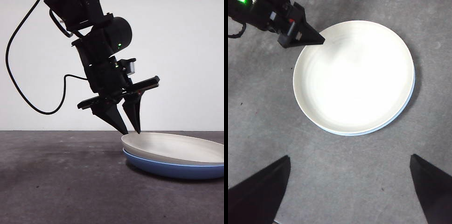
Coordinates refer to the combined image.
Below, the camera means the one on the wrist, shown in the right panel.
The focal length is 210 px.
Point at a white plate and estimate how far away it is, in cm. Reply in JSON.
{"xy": [353, 75], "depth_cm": 37.8}
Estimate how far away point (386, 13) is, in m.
0.419
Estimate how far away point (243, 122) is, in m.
0.406
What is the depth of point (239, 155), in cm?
38.4
